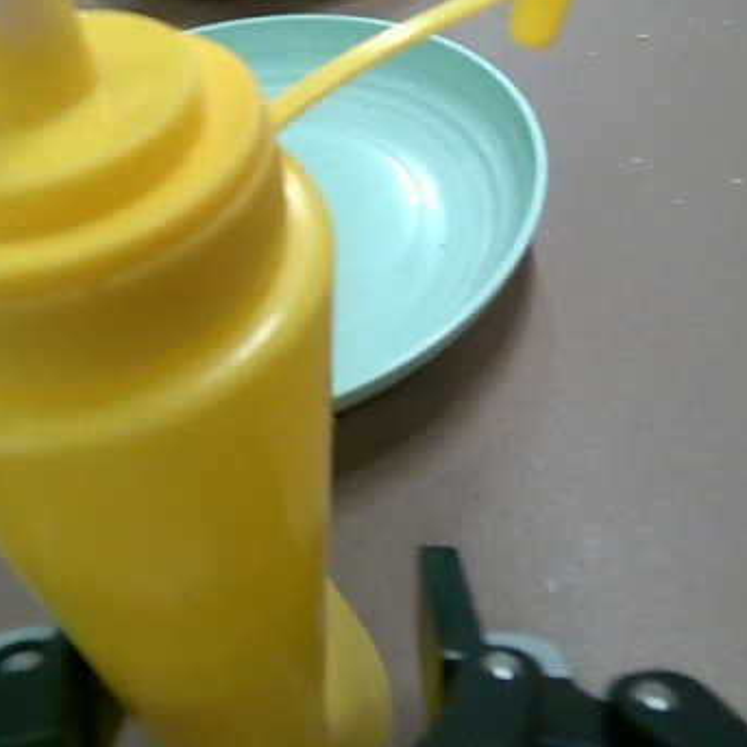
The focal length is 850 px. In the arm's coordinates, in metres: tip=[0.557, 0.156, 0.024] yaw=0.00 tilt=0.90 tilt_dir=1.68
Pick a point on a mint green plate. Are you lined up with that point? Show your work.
Mint green plate: pixel (427, 192)
Where the gripper would land if lowered vertically: (317, 650)
Gap right in the picture ~ 0.037 m
Gap up in the picture ~ 0.143 m
Picture right, in the arm's axes = (cos(yaw), sin(yaw)) = (cos(0.00), sin(0.00)) = (1.000, 0.000)
Picture up, in the arm's axes = (-sin(yaw), cos(yaw)) = (0.000, 1.000)
Move = gap right * picture right + gap up * picture up = 0.037 * (1.000, 0.000) + 0.143 * (0.000, 1.000) = (0.037, 0.143) m
Goal = tip + move = (0.557, 0.156) + (0.037, 0.143) = (0.594, 0.299) m
Distance to move = sqrt(0.037**2 + 0.143**2) = 0.148 m
Lined up (within 0.02 m)? 0.148 >= 0.02, so no
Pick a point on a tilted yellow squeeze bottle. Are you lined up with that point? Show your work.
Tilted yellow squeeze bottle: pixel (99, 345)
Where the gripper would land if lowered vertically: (317, 650)
Gap right in the picture ~ 0.008 m, ignoring height (the point only appears left of the landing spot because of the viewpoint)
Gap up in the picture ~ -0.031 m, ignoring height (the point only appears above the landing spot because of the viewpoint)
Picture right, in the arm's axes = (cos(yaw), sin(yaw)) = (cos(0.00), sin(0.00)) = (1.000, 0.000)
Picture up, in the arm's axes = (-sin(yaw), cos(yaw)) = (0.000, 1.000)
Move = gap right * picture right + gap up * picture up = 0.008 * (1.000, 0.000) + (-0.031) * (0.000, 1.000) = (0.008, -0.031) m
Goal = tip + move = (0.557, 0.156) + (0.008, -0.031) = (0.565, 0.125) m
Distance to move = sqrt(0.008**2 + (-0.031)**2) = 0.032 m
Lined up (within 0.02 m)? 0.032 >= 0.02, so no
